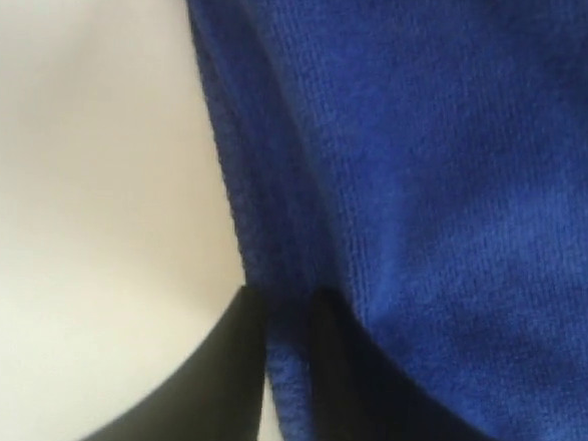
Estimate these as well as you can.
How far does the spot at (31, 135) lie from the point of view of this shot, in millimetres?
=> ~133 mm
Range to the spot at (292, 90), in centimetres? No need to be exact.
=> ~10 cm
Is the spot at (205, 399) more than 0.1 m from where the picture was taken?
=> no
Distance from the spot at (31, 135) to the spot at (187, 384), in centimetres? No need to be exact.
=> ~9 cm
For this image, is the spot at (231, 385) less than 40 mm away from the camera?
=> no
